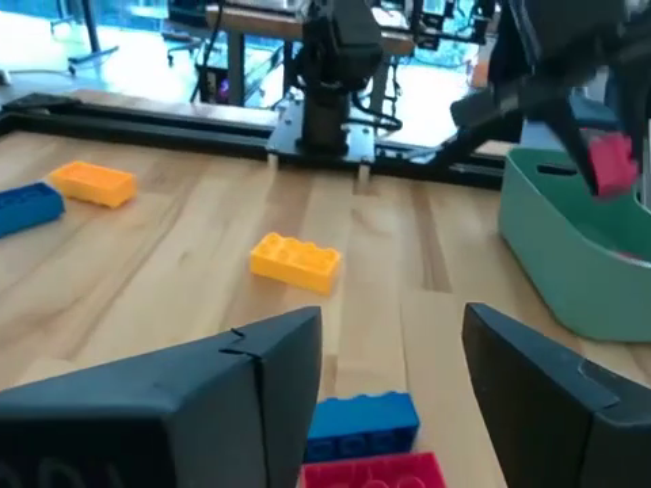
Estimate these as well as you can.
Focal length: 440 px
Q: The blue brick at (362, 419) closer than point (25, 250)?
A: Yes.
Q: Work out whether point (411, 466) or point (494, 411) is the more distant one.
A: Point (411, 466).
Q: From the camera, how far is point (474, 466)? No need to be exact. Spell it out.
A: Twenty-three centimetres.
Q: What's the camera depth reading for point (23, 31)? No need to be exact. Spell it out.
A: Three hundred eighty-seven centimetres.
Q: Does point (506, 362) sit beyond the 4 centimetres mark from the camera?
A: Yes.
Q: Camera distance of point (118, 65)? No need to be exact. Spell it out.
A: Three hundred fifty-nine centimetres.
